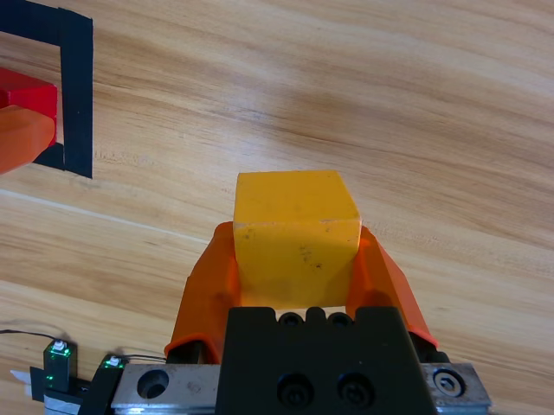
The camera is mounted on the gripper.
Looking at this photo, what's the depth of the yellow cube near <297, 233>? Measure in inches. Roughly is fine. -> Around 5 inches.
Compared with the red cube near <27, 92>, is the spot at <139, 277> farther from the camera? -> Yes.
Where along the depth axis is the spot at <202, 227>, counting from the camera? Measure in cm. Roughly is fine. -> Around 25 centimeters.
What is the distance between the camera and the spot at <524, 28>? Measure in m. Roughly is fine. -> Around 0.18 meters.
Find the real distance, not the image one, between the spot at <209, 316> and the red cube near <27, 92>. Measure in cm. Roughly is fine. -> Around 18 centimeters.
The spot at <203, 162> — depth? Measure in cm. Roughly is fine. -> Around 23 centimeters.
